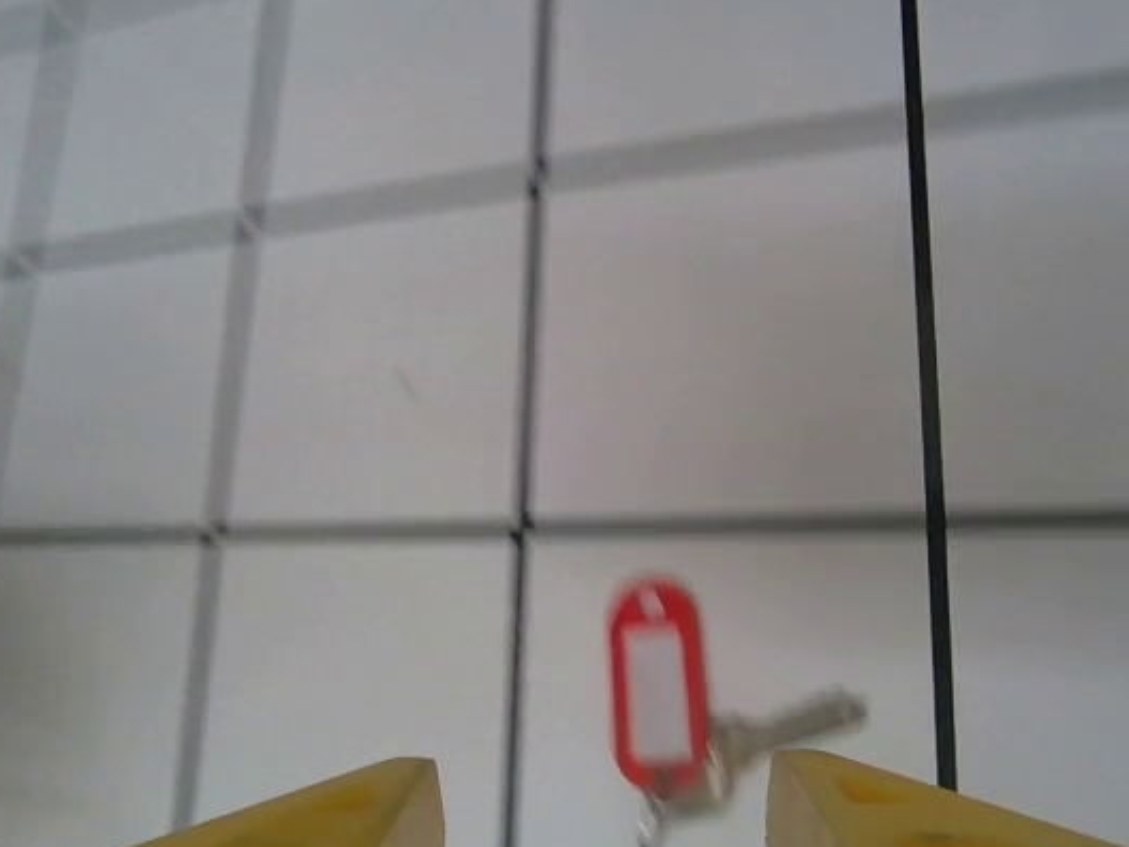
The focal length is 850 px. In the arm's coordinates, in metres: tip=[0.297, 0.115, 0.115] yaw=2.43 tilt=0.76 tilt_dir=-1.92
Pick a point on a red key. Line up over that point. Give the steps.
Red key: at (659, 704)
Where the gripper would land: (752, 742)
Error right in the image: about -0.021 m
Error up in the image: about 0.008 m
Image right, in the arm's axes = (cos(yaw), sin(yaw)) = (cos(2.43), sin(2.43)) = (-0.757, 0.653)
Image up, in the arm's axes = (-sin(yaw), cos(yaw)) = (-0.653, -0.757)
Move = error right * image right + error up * image up = -0.021 * (-0.757, 0.653) + 0.008 * (-0.653, -0.757) = (0.011, -0.020) m
New position = tip + move = (0.297, 0.115) + (0.011, -0.020) = (0.308, 0.095) m
Distance to move = sqrt(0.011^2 + (-0.020)^2) = 0.023 m
Lined up before the move (within 0.02 m)? 0.023 >= 0.02, so no
